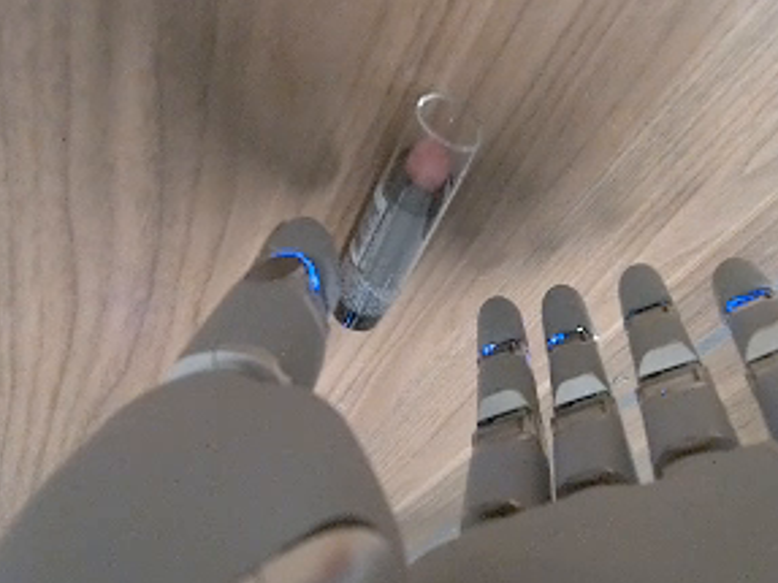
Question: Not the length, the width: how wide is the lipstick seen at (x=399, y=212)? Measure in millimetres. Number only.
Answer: 19

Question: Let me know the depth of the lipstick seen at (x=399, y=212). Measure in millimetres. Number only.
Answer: 162

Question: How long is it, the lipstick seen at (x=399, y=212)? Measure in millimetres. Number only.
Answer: 72

